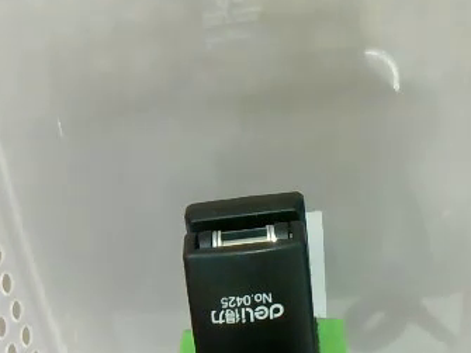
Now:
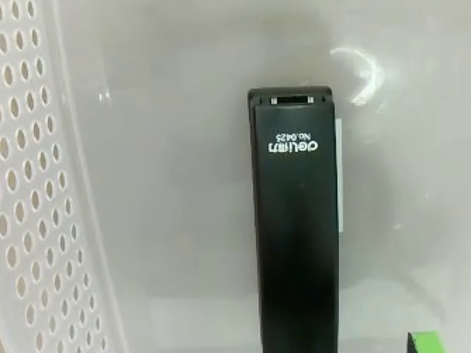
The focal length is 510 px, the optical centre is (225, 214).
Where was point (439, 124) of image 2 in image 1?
[441, 212]
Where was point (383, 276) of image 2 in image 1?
out of view
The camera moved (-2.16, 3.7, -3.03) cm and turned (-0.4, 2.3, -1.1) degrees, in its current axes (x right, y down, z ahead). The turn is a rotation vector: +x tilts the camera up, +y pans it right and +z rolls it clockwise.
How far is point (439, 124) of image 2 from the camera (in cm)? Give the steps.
Match in image 1: (441, 212)
Lens distortion: too large to triangulate
Depth by eye ≈ 19.8 cm
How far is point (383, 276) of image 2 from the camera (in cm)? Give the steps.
Match in image 1: out of view, so can't triangulate
Depth by eye ≈ 22.6 cm
